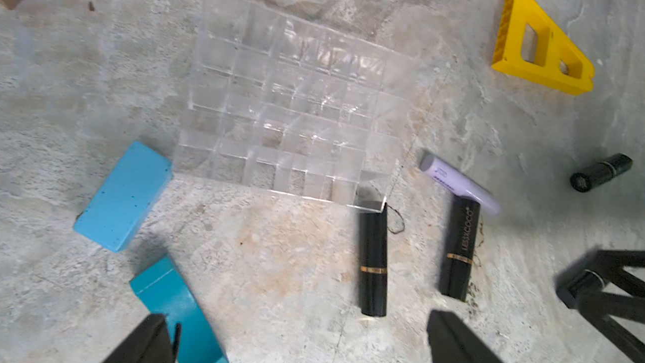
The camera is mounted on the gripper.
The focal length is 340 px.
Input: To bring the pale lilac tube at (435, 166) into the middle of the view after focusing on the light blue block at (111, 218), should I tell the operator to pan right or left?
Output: right
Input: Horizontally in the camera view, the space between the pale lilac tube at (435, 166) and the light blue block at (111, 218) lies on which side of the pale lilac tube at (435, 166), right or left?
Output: left
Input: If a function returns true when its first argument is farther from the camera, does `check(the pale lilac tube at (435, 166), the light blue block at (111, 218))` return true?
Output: yes
